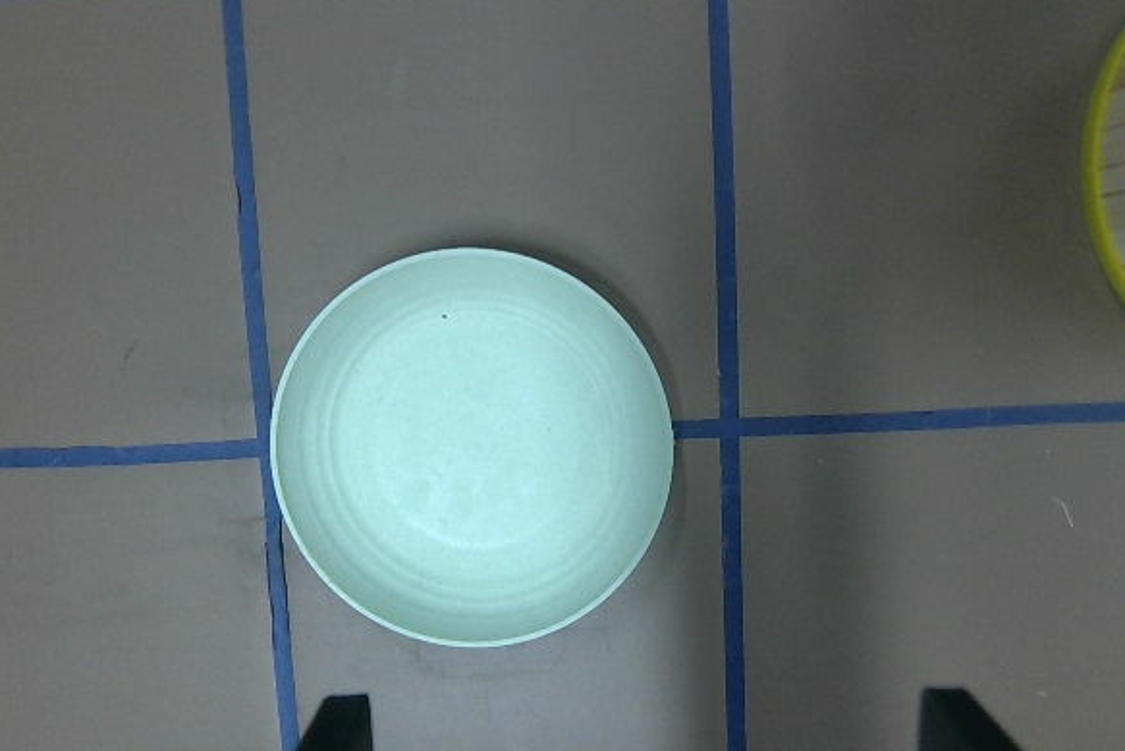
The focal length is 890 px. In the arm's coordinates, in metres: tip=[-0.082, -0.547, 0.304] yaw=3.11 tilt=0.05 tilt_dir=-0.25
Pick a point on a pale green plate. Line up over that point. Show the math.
Pale green plate: at (475, 477)
Where the gripper would land: (624, 447)
Gap right in the image ~ -0.079 m
Gap up in the image ~ -0.016 m
Image right, in the arm's axes = (cos(yaw), sin(yaw)) = (cos(3.11), sin(3.11)) = (-1.000, 0.032)
Image up, in the arm's axes = (-sin(yaw), cos(yaw)) = (-0.032, -1.000)
Move = gap right * image right + gap up * image up = -0.079 * (-1.000, 0.032) + (-0.016) * (-0.032, -1.000) = (0.080, 0.013) m
New position = tip + move = (-0.082, -0.547) + (0.080, 0.013) = (-0.002, -0.534) m
Length of the move = sqrt(0.080**2 + 0.013**2) = 0.081 m
Lined up already (within 0.02 m)? 0.081 >= 0.02, so no
